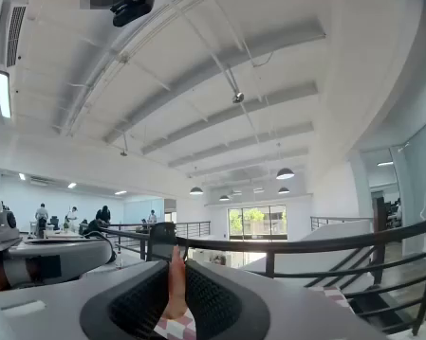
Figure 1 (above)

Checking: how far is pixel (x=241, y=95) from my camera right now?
2.02 m
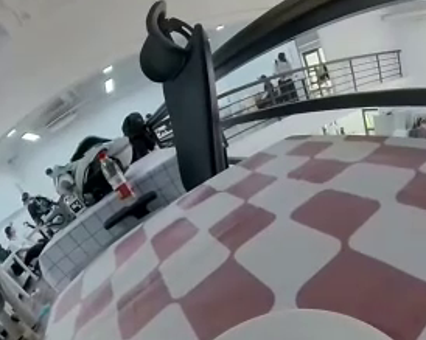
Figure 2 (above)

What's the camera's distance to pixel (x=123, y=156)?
1.25 m
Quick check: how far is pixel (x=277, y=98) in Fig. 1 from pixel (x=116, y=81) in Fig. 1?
3.30 m
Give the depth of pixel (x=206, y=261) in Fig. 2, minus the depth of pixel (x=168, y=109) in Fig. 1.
-2.87 m
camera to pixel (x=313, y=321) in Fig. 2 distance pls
0.10 m
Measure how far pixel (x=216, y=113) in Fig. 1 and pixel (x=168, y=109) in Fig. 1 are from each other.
1.20 m
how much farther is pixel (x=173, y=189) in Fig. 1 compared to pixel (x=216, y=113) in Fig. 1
1.91 m
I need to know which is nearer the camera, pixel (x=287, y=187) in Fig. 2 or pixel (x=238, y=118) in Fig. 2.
pixel (x=287, y=187) in Fig. 2
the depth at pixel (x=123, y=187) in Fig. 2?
0.97 m
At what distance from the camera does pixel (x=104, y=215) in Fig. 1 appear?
3.69 m
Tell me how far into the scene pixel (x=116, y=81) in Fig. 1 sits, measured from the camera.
2.00 m
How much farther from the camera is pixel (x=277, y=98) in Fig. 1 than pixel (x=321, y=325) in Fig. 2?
3.04 m
